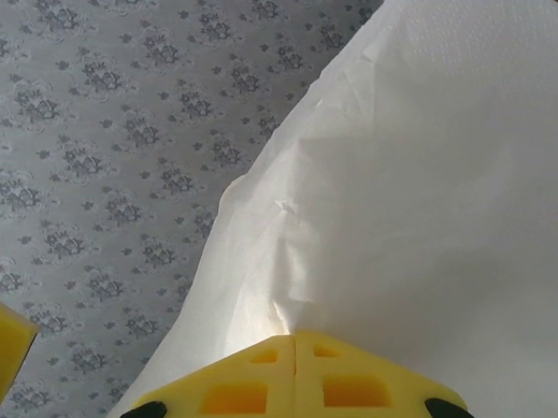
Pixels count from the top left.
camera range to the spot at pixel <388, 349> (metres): 0.109
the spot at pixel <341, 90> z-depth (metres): 0.113
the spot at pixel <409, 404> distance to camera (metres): 0.062
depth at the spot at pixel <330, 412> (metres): 0.061
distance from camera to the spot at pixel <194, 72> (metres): 0.604
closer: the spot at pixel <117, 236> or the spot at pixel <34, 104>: spot at pixel <34, 104>
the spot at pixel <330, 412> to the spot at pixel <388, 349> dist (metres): 0.052
